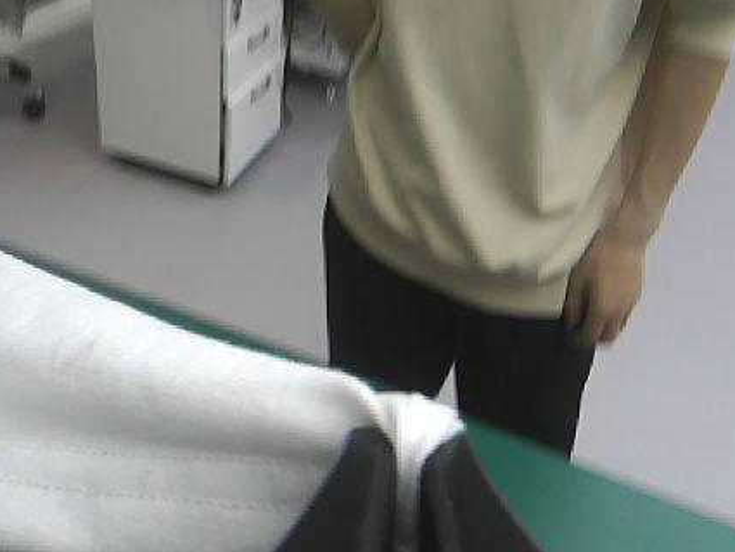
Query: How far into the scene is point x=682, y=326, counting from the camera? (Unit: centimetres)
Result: 235.7 cm
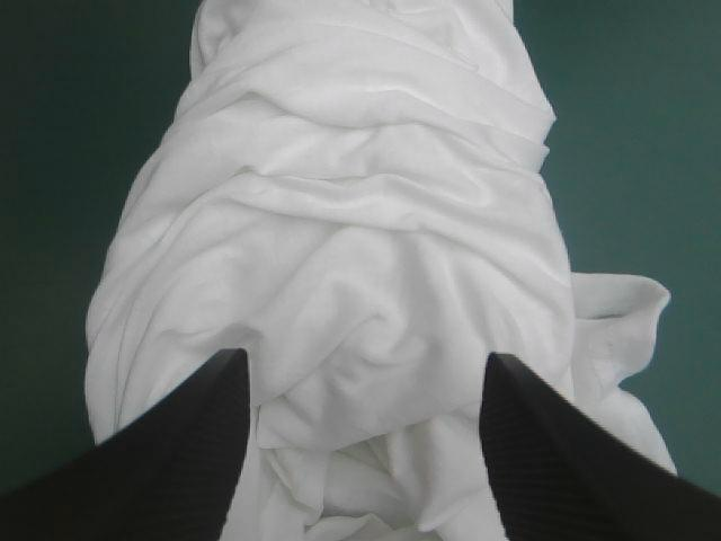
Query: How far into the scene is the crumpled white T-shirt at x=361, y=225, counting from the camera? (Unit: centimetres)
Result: 20.2 cm
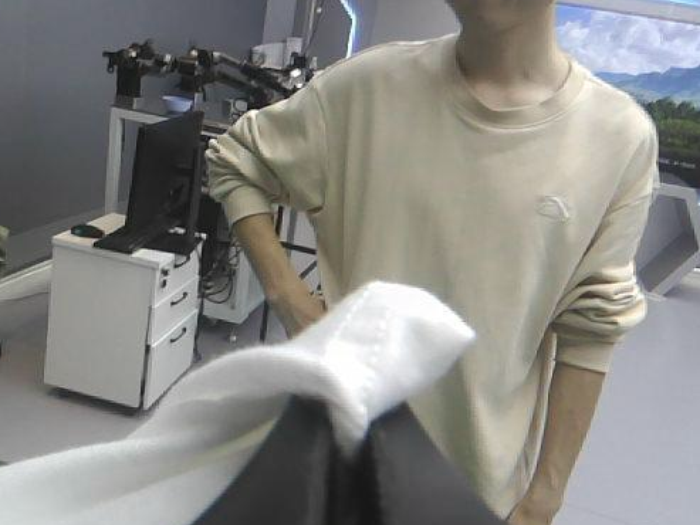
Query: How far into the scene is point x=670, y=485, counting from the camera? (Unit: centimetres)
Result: 280.5 cm
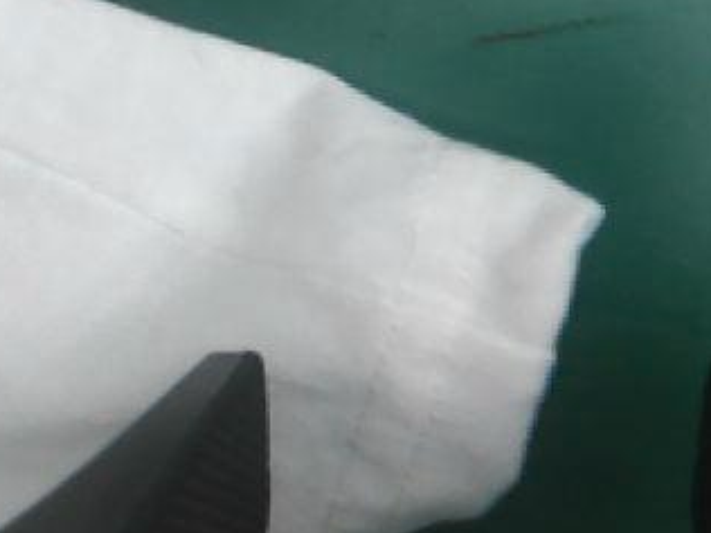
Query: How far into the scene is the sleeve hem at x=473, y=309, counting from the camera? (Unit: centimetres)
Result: 13.6 cm
